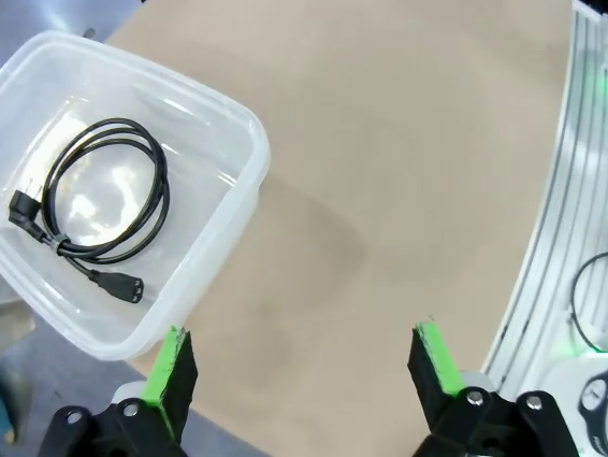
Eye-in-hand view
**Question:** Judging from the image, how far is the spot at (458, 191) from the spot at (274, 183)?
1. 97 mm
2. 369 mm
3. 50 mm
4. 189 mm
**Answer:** 4

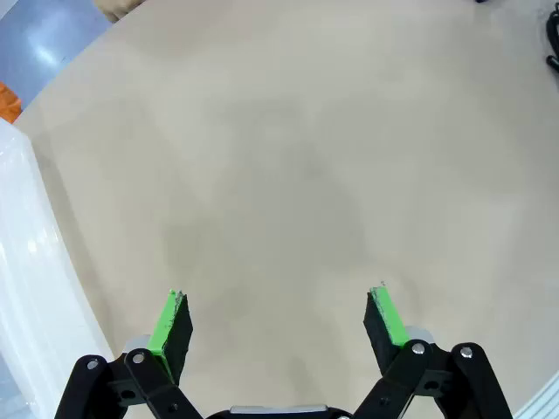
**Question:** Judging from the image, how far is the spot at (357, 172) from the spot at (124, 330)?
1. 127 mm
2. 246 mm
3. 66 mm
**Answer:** 2

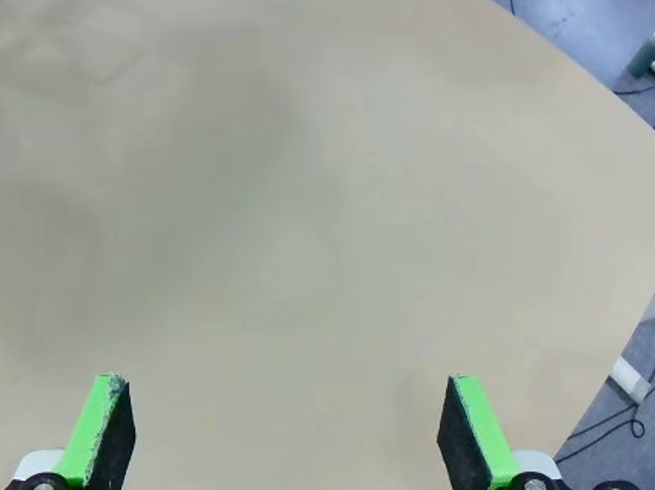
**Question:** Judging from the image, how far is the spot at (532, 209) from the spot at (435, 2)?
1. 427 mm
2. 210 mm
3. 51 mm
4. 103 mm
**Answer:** 2

